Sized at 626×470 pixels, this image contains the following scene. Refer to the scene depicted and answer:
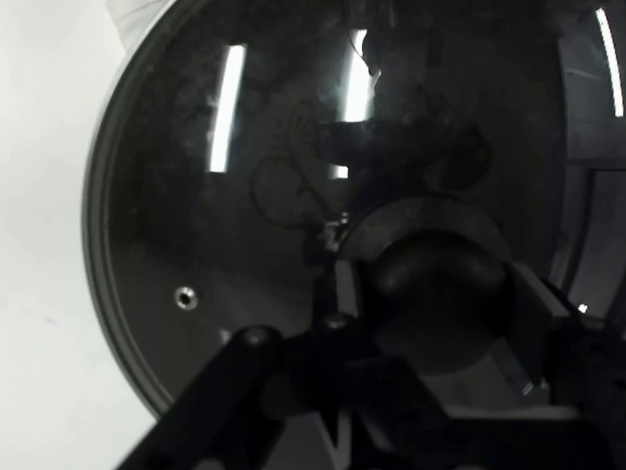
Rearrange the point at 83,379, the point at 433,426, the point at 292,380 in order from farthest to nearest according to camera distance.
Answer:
1. the point at 83,379
2. the point at 292,380
3. the point at 433,426

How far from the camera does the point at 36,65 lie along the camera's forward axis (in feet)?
0.963

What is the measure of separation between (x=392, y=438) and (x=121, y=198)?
6.53 inches

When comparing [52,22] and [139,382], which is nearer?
[139,382]

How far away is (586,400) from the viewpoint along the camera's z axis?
94mm

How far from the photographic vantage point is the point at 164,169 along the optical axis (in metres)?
0.214

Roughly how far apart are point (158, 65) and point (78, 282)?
0.590 feet

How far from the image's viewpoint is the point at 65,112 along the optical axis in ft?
0.984

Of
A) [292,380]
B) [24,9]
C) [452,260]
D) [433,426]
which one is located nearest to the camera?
[433,426]

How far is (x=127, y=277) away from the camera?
0.219 m

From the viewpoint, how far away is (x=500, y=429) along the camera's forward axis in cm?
9.2

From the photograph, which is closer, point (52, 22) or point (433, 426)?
point (433, 426)

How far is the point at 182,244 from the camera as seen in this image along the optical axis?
22.1cm

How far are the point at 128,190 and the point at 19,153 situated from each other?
13.7cm

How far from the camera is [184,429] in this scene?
3.55 inches

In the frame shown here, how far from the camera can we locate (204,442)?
87 millimetres

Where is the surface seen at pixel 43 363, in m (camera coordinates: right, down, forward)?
(-0.175, 0.084, 0.341)

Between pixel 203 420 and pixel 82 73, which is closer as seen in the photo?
pixel 203 420

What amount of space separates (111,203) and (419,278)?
132 millimetres

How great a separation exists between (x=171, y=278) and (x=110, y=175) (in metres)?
0.049

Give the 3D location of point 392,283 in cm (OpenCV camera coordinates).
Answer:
(2.3, 1.4, 15.0)

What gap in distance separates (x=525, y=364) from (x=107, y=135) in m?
0.171

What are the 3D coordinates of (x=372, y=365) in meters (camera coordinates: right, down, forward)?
(0.012, 0.026, 0.101)
